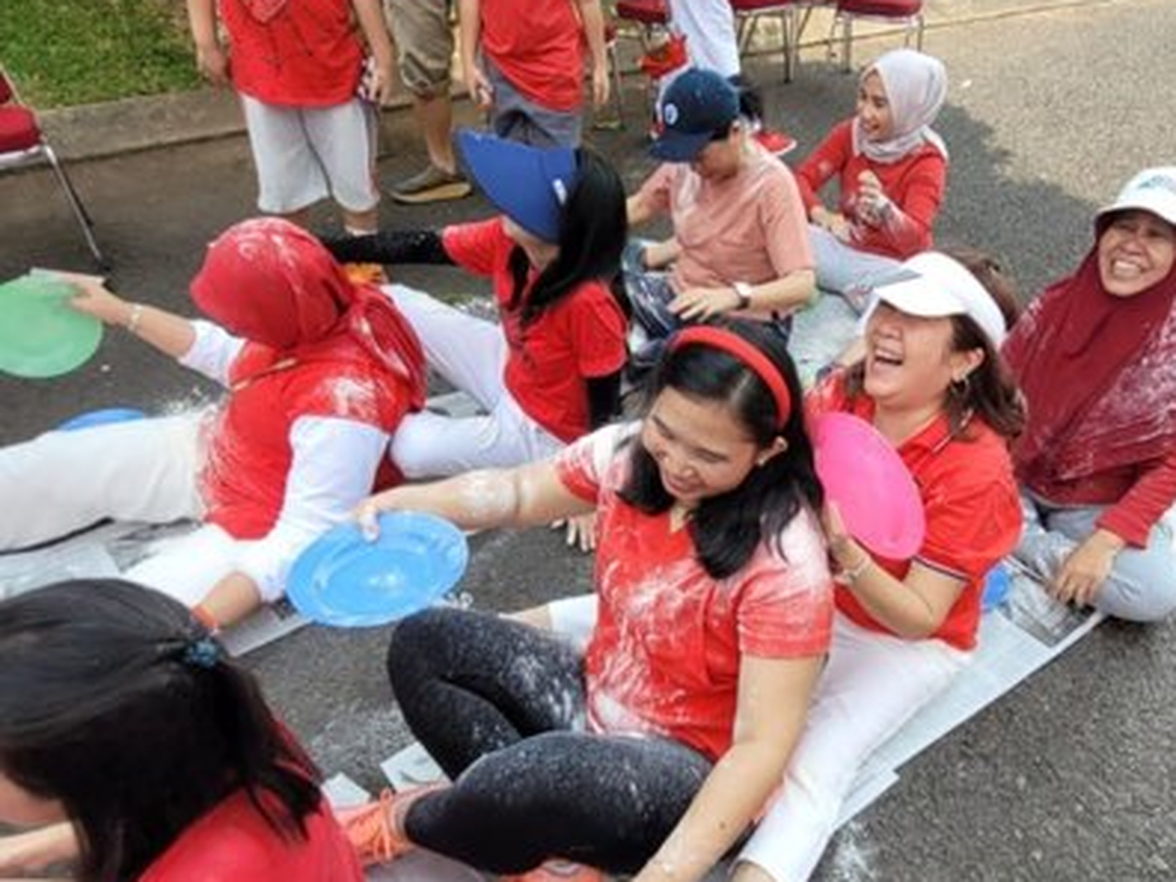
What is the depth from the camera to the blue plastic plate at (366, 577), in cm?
210.7
